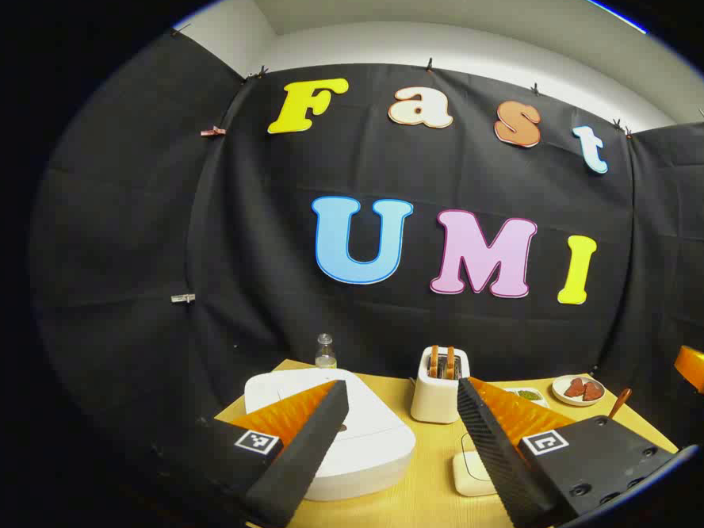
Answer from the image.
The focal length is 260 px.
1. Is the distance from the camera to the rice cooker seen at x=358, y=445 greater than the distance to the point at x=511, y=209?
Nope.
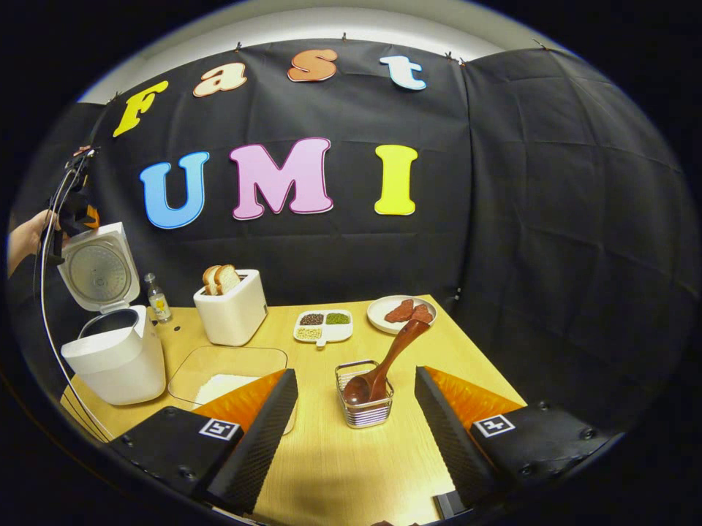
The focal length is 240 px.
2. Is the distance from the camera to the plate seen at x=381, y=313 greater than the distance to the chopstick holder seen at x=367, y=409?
Yep.
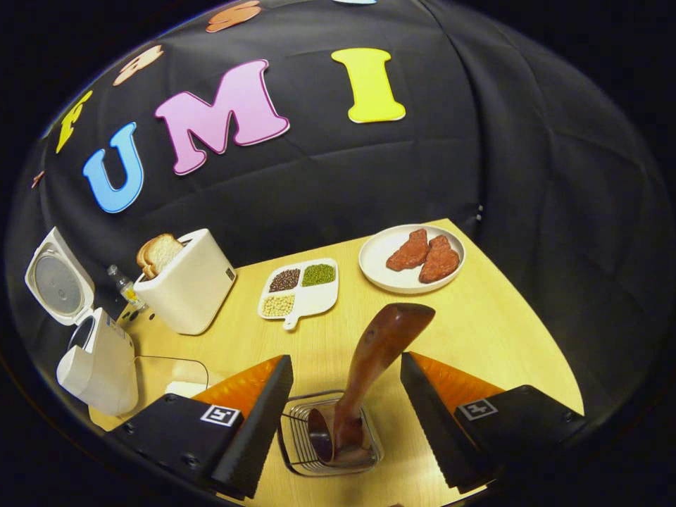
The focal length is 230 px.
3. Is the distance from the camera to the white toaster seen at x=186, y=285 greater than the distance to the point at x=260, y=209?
Nope.
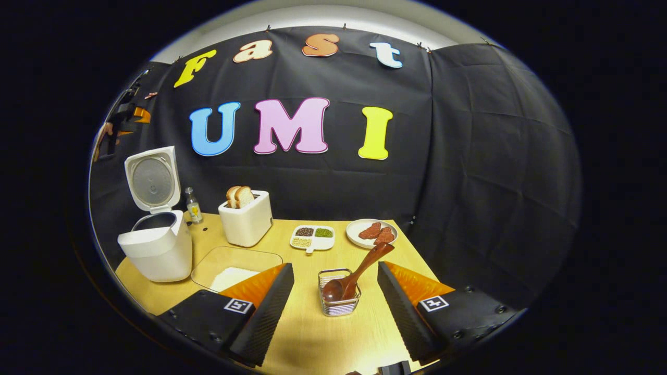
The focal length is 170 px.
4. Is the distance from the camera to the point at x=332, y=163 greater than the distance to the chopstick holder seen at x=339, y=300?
Yep.
